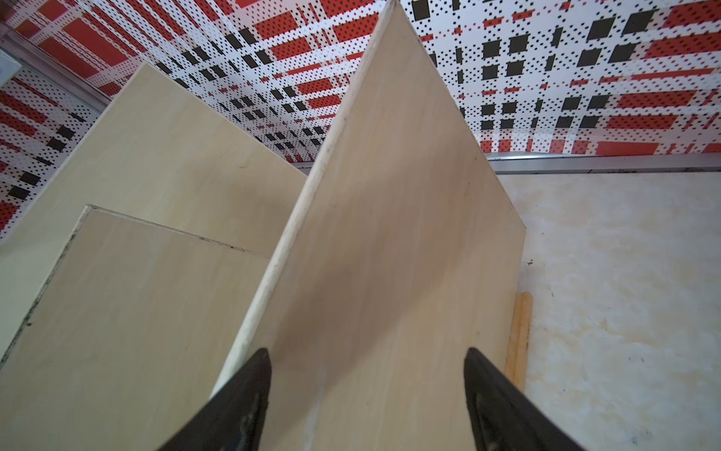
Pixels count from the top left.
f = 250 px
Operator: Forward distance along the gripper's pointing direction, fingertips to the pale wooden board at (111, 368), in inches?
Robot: 2.7 in
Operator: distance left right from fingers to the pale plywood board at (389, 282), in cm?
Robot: 1.5 cm to the right
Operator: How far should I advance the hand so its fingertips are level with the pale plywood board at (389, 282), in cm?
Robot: 5.8 cm
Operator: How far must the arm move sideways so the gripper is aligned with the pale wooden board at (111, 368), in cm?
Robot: 20.3 cm to the left
